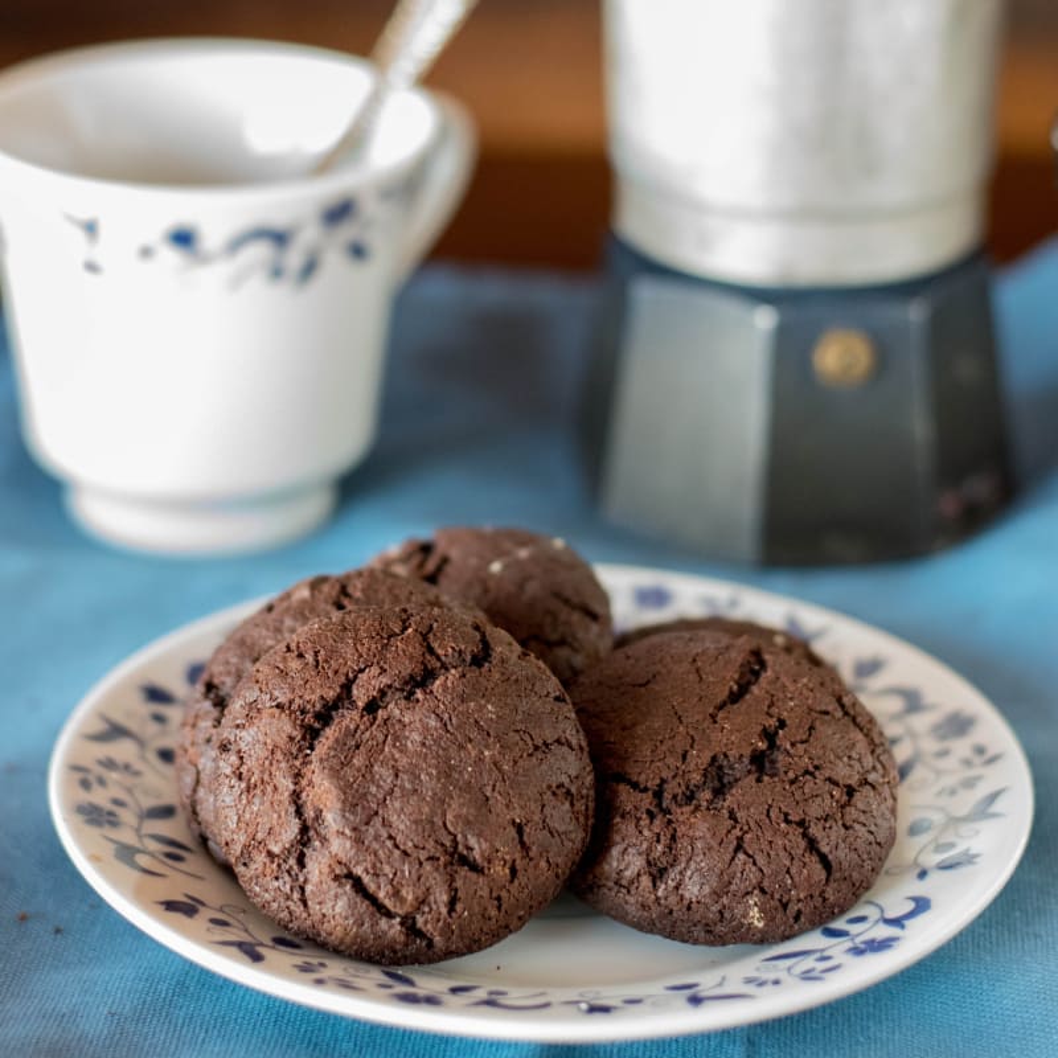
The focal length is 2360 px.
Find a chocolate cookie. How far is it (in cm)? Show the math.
Location: (401, 784)
Endpoints: (216, 766), (591, 803)
Span in pixels = sqrt((591 - 216)^2 + (803 - 766)^2) = 377 px
Real span ≈ 6.0 cm
Distance from the camera = focal length * real span / span in pixels = 2360 * 6.0 / 377 = 37.6 cm
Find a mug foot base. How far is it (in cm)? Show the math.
Location: (201, 521)
Endpoints: (77, 521), (328, 516)
Span in pixels = sqrt((328 - 77)^2 + (521 - 516)^2) = 251 px
Real span ≈ 5.7 cm
Distance from the camera = focal length * real span / span in pixels = 2360 * 5.7 / 251 = 53.6 cm
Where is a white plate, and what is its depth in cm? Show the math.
Location: (565, 936)
Endpoints: (76, 864), (1021, 844)
Span in pixels = sqrt((1021 - 76)^2 + (864 - 844)^2) = 945 px
Real span ≈ 15.5 cm
Distance from the camera = focal length * real span / span in pixels = 2360 * 15.5 / 945 = 38.7 cm
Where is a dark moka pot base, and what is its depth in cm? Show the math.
Location: (796, 411)
Endpoints: (586, 400), (1003, 427)
Span in pixels = sqrt((1003 - 586)^2 + (427 - 400)^2) = 418 px
Real span ≈ 9.3 cm
Distance from the camera = focal length * real span / span in pixels = 2360 * 9.3 / 418 = 52.5 cm
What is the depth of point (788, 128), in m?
0.492
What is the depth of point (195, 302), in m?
0.498
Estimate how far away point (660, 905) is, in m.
0.379
